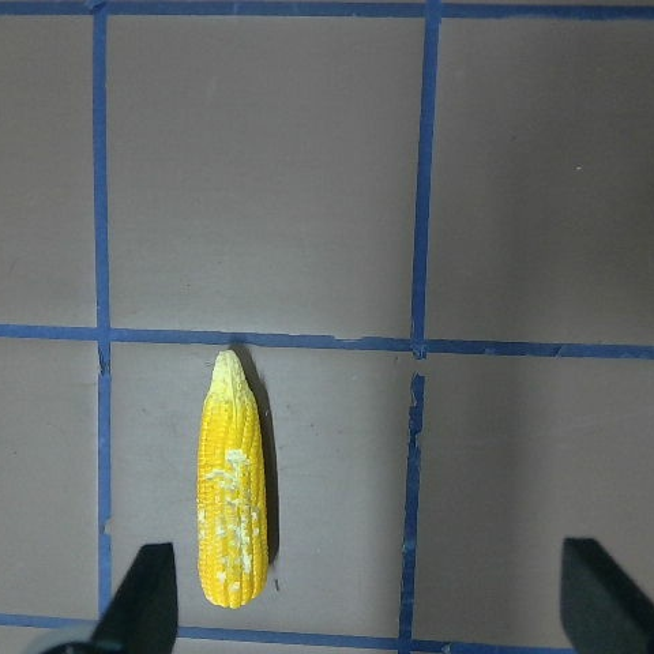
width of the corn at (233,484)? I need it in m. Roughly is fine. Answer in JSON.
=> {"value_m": 0.05}
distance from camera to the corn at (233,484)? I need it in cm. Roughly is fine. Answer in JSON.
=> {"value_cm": 46}
